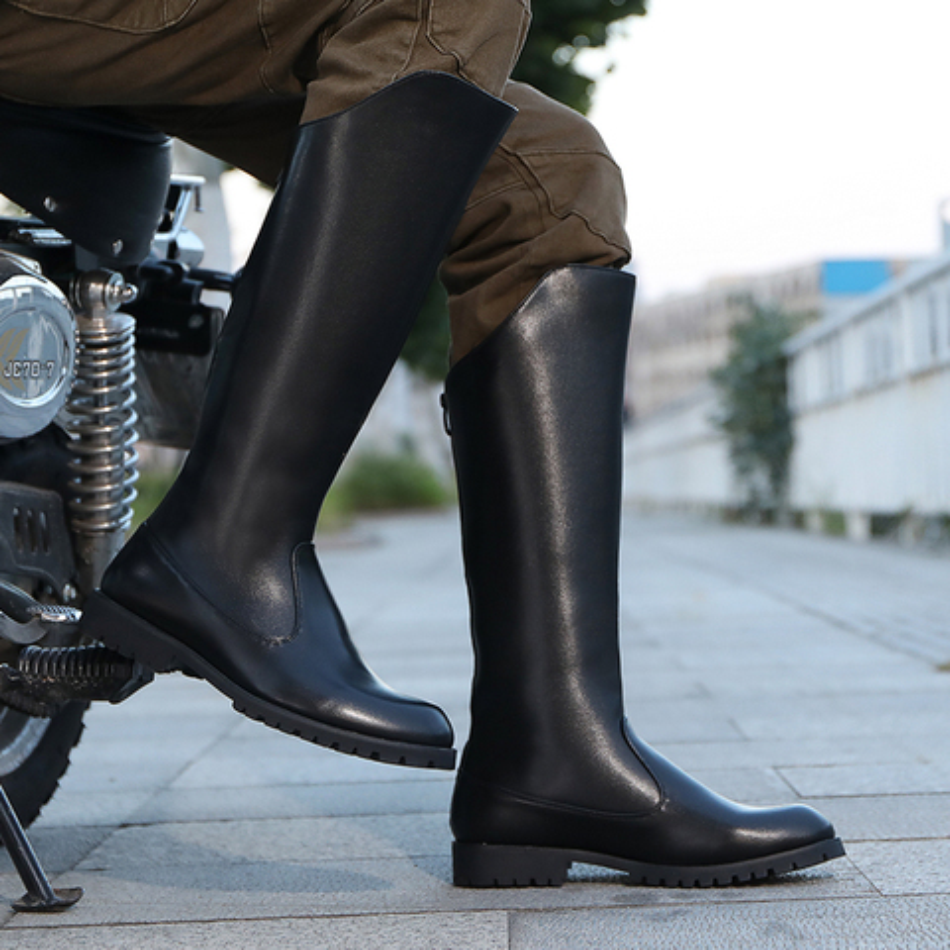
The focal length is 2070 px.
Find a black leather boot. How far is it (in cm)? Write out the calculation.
Location: (305, 424)
Opposite edges: (234, 703), (394, 86)
Size in the image = sqrt((394 - 234)^2 + (703 - 86)^2) = 637 px
Physical size ≈ 45.8 cm
Depth = focal length * physical size / size in the image = 2070 * 45.8 / 637 = 148.8 cm
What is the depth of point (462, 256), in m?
1.64
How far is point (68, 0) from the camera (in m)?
1.47
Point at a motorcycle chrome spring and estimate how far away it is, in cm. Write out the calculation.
Location: (103, 422)
Opposite edges: (92, 584), (99, 272)
Size in the image = sqrt((99 - 92)^2 + (584 - 272)^2) = 312 px
Physical size ≈ 26.7 cm
Depth = focal length * physical size / size in the image = 2070 * 26.7 / 312 = 177.1 cm
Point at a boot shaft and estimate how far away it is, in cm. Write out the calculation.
Location: (545, 515)
Opposite edges: (533, 753), (561, 270)
Size in the image = sqrt((561 - 533)^2 + (753 - 270)^2) = 484 px
Physical size ≈ 37.7 cm
Depth = focal length * physical size / size in the image = 2070 * 37.7 / 484 = 161.2 cm
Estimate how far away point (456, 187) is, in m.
1.51
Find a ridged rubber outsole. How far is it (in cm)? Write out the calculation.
Location: (642, 873)
Opposite edges: (456, 865), (844, 850)
Size in the image = sqrt((844 - 456)^2 + (865 - 850)^2) = 388 px
Physical size ≈ 30.0 cm
Depth = focal length * physical size / size in the image = 2070 * 30.0 / 388 = 160.1 cm
